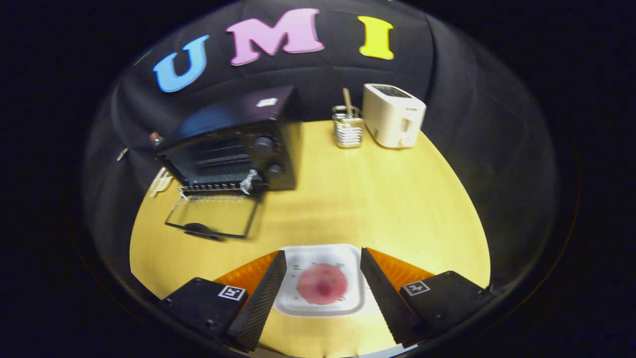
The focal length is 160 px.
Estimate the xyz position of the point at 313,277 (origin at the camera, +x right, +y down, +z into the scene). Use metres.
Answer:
(-0.015, 0.181, 0.219)

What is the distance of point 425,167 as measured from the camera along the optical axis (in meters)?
0.352

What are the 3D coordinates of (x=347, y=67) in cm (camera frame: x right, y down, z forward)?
(9.5, -49.8, 45.3)

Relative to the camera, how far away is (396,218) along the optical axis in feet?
0.913

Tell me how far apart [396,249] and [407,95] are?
1.499 ft

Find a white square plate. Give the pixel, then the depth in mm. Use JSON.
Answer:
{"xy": [318, 258], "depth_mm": 240}

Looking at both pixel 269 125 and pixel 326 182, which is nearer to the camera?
pixel 269 125

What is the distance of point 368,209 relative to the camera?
0.970ft

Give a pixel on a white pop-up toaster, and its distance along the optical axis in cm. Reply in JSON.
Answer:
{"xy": [393, 115], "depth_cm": 32.6}

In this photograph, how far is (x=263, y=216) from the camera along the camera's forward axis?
29.9cm

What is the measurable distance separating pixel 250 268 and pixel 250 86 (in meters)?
0.657

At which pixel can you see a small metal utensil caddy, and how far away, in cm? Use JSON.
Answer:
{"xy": [347, 128], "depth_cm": 38.1}

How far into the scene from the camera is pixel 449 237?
0.232 m

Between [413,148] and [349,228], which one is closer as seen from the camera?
[349,228]

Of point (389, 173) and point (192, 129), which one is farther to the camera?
point (389, 173)

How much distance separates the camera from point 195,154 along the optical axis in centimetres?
36.1

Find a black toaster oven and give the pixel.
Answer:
(233, 144)

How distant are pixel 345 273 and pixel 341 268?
11mm

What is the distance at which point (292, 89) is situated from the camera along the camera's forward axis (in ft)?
1.072

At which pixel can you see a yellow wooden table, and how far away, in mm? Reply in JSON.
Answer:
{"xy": [377, 199], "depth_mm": 308}

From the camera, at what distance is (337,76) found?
0.484 m

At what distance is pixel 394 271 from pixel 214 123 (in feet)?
1.159
